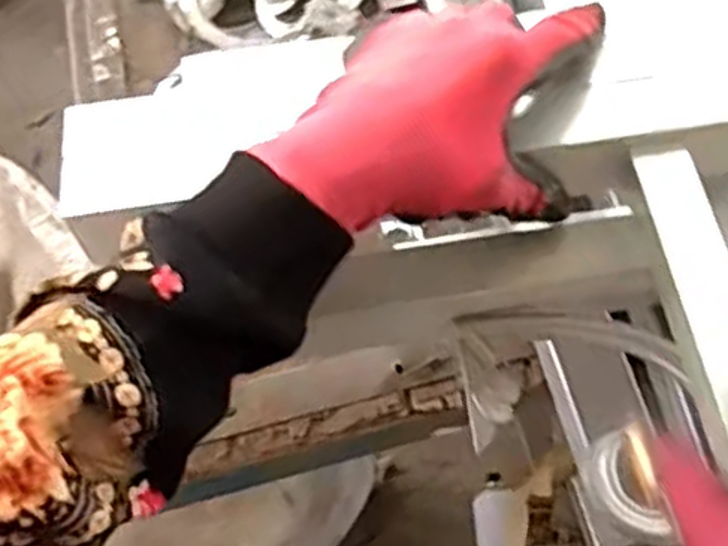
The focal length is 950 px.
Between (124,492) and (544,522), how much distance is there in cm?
54.1

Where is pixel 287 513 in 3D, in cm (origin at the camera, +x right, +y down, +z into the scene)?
(-6.9, 22.7, 89.8)

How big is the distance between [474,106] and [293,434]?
0.925ft

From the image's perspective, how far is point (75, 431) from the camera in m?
0.326

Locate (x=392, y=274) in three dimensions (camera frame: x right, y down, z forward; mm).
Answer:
(14, 1, 442)

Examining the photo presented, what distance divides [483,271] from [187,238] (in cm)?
15.0

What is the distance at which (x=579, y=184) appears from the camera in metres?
0.430

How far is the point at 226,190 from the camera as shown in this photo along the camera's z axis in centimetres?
36.8

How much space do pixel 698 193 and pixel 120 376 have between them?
0.249 m

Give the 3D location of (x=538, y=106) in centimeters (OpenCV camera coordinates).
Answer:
(8.1, -7.5, 42.7)

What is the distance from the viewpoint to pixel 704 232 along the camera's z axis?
0.400 m

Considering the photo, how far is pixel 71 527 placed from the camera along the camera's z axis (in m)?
0.317

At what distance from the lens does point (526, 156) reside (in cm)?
40.6

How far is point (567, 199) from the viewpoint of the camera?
1.417ft

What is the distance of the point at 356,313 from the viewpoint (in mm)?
436

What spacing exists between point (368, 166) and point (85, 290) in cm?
11.2

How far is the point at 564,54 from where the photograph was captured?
0.399m
